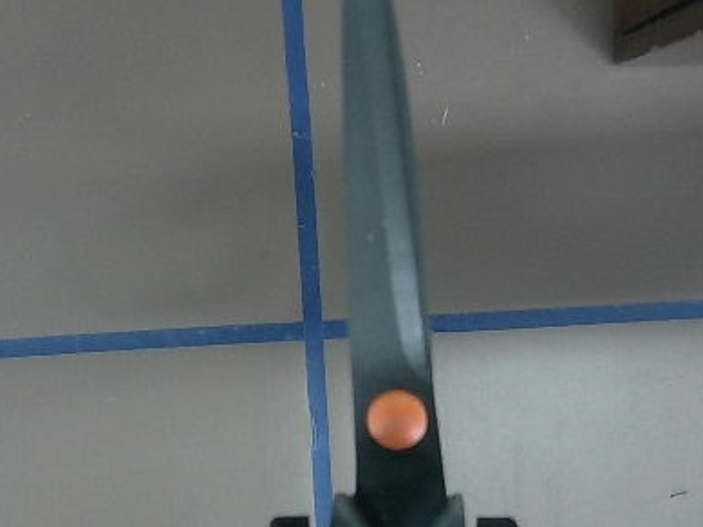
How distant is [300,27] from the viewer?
1.397ft

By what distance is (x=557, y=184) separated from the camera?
17.25 inches

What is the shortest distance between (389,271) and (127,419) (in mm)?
320

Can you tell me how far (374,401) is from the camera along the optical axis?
0.476 feet

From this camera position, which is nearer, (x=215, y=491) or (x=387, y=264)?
(x=387, y=264)

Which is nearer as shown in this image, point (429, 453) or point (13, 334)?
point (429, 453)

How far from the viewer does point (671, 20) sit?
1.178 feet

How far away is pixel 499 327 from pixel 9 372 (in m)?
0.256

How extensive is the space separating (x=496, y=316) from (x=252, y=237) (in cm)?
13.4

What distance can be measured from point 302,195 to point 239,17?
93mm

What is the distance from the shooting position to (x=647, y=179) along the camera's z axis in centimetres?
44.1

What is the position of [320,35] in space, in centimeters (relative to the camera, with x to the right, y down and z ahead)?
(-1.6, -11.4, 42.7)

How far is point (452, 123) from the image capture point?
43.3 centimetres

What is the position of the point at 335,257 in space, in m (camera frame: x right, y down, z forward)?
(-0.008, -0.003, 0.432)

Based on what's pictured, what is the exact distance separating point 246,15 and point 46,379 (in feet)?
0.694

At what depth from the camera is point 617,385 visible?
0.446m

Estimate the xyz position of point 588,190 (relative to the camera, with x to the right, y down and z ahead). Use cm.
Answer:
(12.2, -3.7, 43.9)

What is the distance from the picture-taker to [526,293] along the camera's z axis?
1.443 ft

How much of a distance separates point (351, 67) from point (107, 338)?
1.030 feet

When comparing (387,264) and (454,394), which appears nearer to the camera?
(387,264)

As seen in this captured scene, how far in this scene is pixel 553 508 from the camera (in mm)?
448
